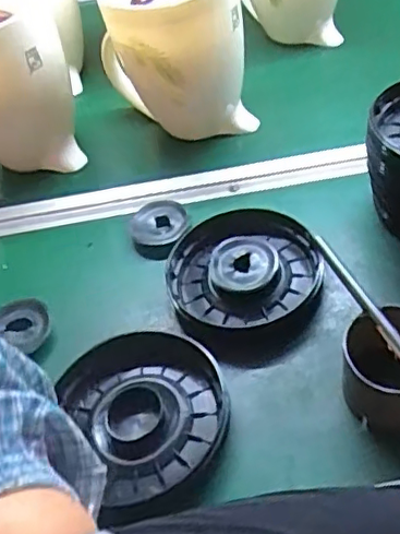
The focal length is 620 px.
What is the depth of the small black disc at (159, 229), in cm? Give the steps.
Edges: (129, 226), (189, 226)
Actual size ~ 5.9 cm
Apparent size = 189 - 129 = 60 px
Depth = focal length * actual size / apparent size = 620 * 5.9 / 60 = 61.0 cm
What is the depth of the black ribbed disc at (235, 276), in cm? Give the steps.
Edges: (165, 282), (323, 282)
Actual size ~ 14.3 cm
Apparent size = 323 - 165 = 158 px
Depth = focal length * actual size / apparent size = 620 * 14.3 / 158 = 56.1 cm
